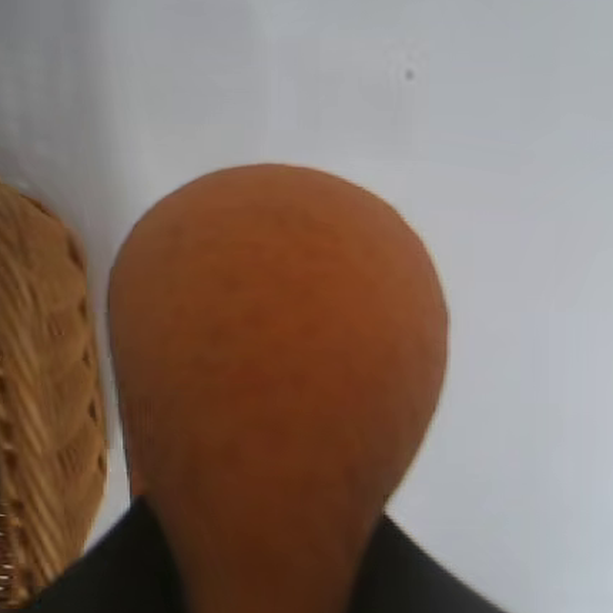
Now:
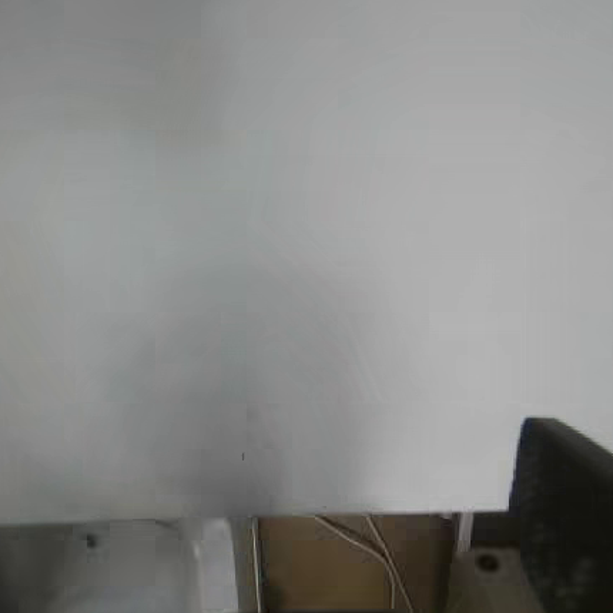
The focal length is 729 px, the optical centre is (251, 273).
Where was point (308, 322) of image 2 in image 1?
out of view
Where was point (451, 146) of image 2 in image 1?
out of view
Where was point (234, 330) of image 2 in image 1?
out of view
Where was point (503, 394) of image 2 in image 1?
out of view
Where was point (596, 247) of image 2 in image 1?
out of view
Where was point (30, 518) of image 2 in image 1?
out of view
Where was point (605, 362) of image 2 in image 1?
out of view
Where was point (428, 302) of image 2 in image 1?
out of view
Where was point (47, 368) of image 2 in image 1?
out of view
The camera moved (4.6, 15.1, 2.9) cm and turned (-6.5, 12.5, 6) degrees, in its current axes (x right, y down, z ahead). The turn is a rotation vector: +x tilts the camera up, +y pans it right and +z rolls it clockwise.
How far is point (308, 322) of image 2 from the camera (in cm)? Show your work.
Match in image 1: out of view, so can't triangulate
Depth by eye ≈ 30.2 cm
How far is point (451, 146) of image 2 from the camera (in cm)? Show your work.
Match in image 1: out of view, so can't triangulate
Depth by eye ≈ 28.2 cm
